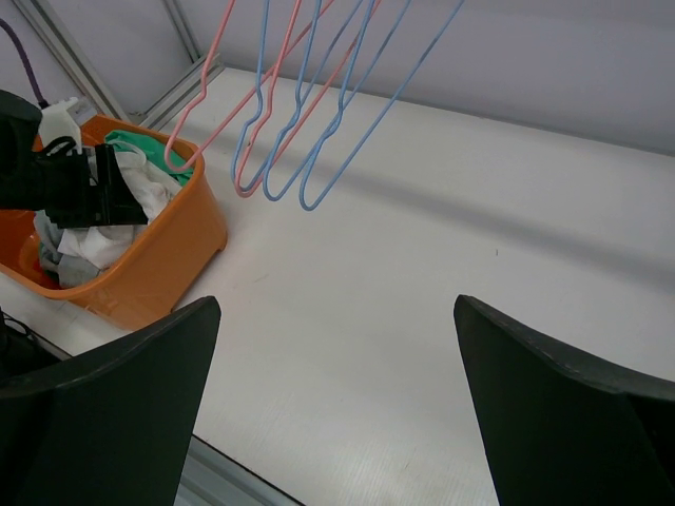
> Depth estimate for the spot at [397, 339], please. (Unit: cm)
Approximately 56 centimeters
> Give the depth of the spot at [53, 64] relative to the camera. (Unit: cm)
Approximately 71 centimeters
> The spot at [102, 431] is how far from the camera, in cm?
Approximately 8 centimeters
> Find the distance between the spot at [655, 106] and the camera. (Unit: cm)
Approximately 65 centimeters
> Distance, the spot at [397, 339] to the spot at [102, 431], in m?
Approximately 0.50 meters
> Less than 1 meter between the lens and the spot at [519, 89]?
Yes
